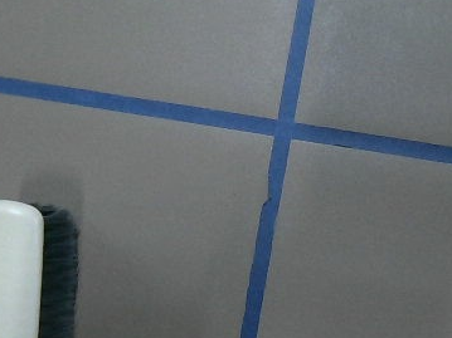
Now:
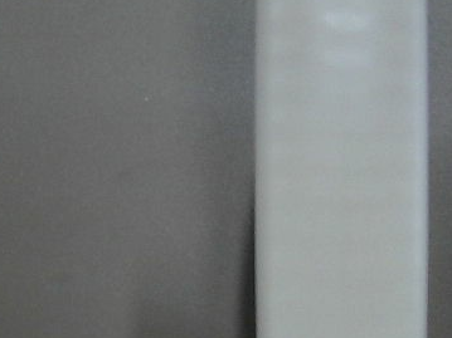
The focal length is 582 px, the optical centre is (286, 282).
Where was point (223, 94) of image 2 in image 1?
out of view
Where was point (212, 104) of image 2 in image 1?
out of view
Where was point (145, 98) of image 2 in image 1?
out of view
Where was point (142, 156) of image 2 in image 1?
out of view
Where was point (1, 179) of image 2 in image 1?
out of view
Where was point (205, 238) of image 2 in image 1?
out of view
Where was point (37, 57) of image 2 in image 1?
out of view
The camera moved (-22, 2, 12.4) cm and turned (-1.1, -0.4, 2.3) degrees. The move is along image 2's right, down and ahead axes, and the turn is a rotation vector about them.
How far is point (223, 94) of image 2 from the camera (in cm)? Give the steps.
Match in image 1: out of view, so can't triangulate
Estimated depth: about 23.0 cm
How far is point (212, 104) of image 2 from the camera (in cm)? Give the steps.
Match in image 1: out of view, so can't triangulate
Estimated depth: about 23.0 cm
